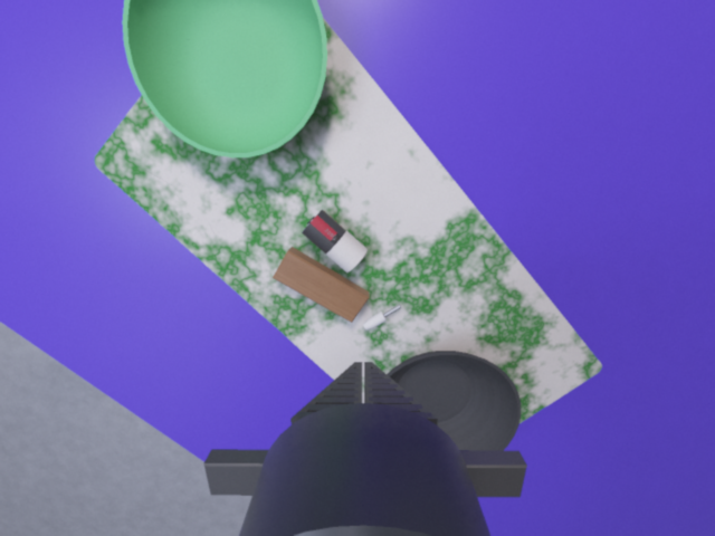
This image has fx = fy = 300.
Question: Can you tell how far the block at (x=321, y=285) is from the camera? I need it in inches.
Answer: 10.1 in.

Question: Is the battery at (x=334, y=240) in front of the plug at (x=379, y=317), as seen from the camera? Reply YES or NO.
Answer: YES.

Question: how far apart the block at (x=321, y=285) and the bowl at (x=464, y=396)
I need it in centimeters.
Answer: 18.8 cm.

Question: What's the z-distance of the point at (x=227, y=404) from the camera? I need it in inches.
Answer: 12.5 in.

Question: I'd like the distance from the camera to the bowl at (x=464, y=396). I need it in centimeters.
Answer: 30.6 cm.

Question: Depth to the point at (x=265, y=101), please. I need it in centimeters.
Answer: 22.7 cm.

